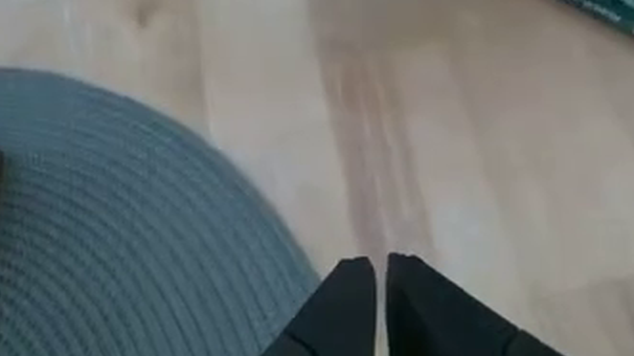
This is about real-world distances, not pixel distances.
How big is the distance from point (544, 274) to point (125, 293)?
14.4cm

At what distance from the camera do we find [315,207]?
8.76 inches

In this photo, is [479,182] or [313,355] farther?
[479,182]

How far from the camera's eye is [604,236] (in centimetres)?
19.6

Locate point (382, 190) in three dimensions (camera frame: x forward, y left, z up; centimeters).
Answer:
(21.9, -2.3, -0.4)

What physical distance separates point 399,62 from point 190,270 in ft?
0.365

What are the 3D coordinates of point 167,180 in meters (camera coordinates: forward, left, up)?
(0.240, 0.058, -0.001)

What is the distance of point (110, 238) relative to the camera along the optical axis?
0.770 ft

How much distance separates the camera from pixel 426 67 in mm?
237

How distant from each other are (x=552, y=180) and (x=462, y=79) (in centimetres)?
5.1

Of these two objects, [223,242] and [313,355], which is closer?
[313,355]

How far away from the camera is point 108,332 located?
0.715ft

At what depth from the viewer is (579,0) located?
0.748ft

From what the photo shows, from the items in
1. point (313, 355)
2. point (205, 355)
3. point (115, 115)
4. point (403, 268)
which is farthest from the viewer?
point (115, 115)

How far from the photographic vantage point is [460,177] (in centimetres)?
21.5

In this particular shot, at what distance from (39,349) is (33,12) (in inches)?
6.62

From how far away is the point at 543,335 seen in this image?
188 millimetres

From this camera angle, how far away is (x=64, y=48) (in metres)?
0.285

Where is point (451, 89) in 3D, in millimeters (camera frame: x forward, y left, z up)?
(231, -50, 33)

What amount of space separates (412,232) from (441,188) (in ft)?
0.062

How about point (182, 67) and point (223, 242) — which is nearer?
point (223, 242)

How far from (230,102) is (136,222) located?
0.197ft

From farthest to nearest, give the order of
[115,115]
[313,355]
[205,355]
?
[115,115], [205,355], [313,355]
